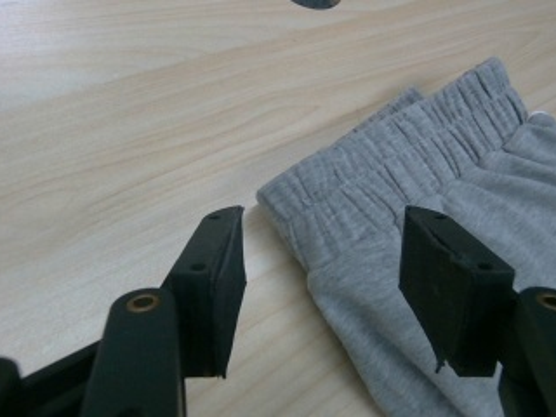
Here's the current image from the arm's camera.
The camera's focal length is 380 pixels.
What is the depth value of the spot at pixel (119, 275) in m? No need to be exact. Leave out the unit.
0.16
Tell me how far into the scene the grey shorts at (482, 183) sits, measured from the camera. Use m. No need to be exact. Leave out the unit.
0.19
Report the depth value at the spot at pixel (115, 216). Use m. No need to be exact. Leave out the unit.
0.17
Measure how far the grey shorts at (482, 183) and the spot at pixel (155, 37) are from each other. Use m. No need to be exact. Leave out the unit.
0.19
How far into the scene is the spot at pixel (296, 61), counting from the camera in m? No need to be exact. Leave out the unit.
0.22
Is the spot at pixel (155, 37) set back farther from the camera than the spot at pixel (285, 330)?
Yes
Guess how far the spot at pixel (84, 334) is from the lens. Use m. No need to be exact. Leave out the unit.
0.15
